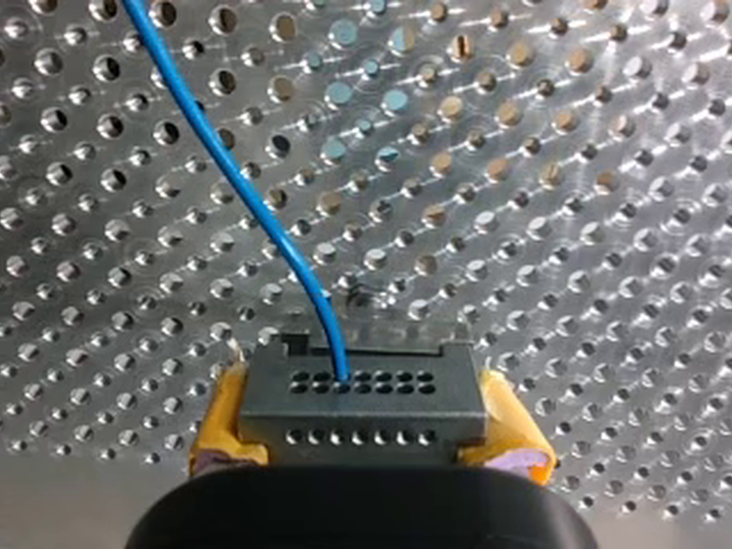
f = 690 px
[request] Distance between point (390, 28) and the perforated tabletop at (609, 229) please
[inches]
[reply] around 4 in
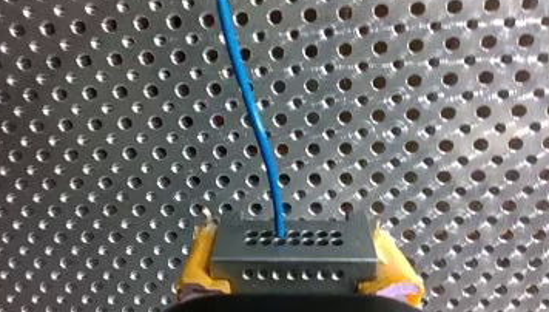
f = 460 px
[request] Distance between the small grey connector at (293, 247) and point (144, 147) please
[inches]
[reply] around 8 in
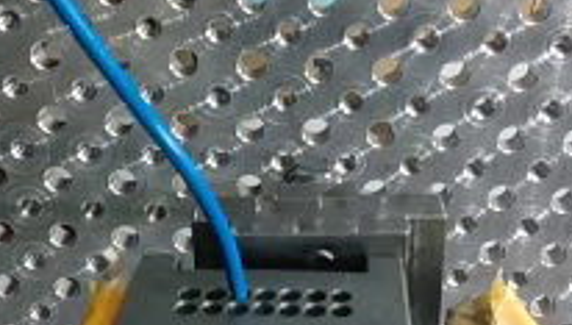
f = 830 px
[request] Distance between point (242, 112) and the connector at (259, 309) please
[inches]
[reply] around 6 in
